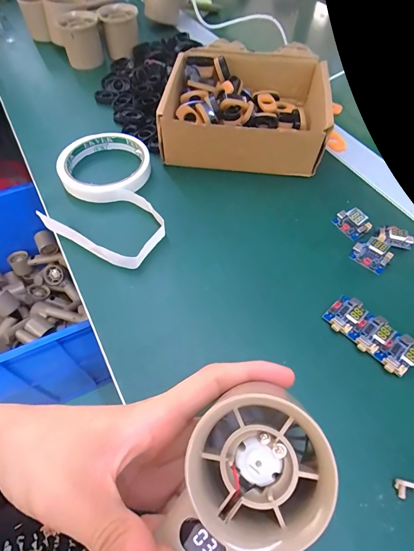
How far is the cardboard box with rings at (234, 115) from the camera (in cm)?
37.0
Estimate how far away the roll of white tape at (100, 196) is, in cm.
32.2
